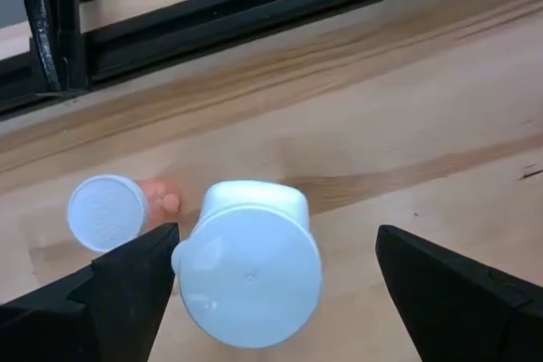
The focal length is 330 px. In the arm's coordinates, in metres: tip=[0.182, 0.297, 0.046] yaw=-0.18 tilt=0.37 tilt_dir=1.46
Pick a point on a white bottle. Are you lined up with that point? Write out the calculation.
White bottle: at (248, 265)
Going straight down, the gripper lands at: (285, 240)
Error right in the picture ≈ -0.011 m
Error up in the picture ≈ -0.003 m
Picture right, in the arm's axes = (cos(yaw), sin(yaw)) = (cos(-0.18), sin(-0.18)) = (0.984, -0.179)
Picture up, in the arm's axes = (-sin(yaw), cos(yaw)) = (0.179, 0.984)
Move = error right × picture right + error up × picture up = -0.011 × (0.984, -0.179) + (-0.003) × (0.179, 0.984) = (-0.011, -0.001) m
Target = tip + move = (0.182, 0.297) + (-0.011, -0.001) = (0.171, 0.296) m
Distance to move = √((-0.011)² + (-0.001)²) = 0.011 m
Lined up (within 0.02 m)? 0.011 < 0.02, so yes
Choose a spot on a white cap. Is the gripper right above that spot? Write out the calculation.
White cap: at (107, 210)
Going straight down, the gripper lands at: (285, 240)
Error right in the picture ≈ -0.058 m
Error up in the picture ≈ 0.010 m
Picture right, in the arm's axes = (cos(yaw), sin(yaw)) = (cos(-0.18), sin(-0.18)) = (0.984, -0.179)
Picture up, in the arm's axes = (-sin(yaw), cos(yaw)) = (0.179, 0.984)
Move = error right × picture right + error up × picture up = -0.058 × (0.984, -0.179) + 0.010 × (0.179, 0.984) = (-0.055, 0.020) m
Target = tip + move = (0.182, 0.297) + (-0.055, 0.020) = (0.127, 0.317) m
Distance to move = √((-0.055)² + 0.020²) = 0.059 m
Lined up (within 0.02 m)? 0.059 ≥ 0.02, so no
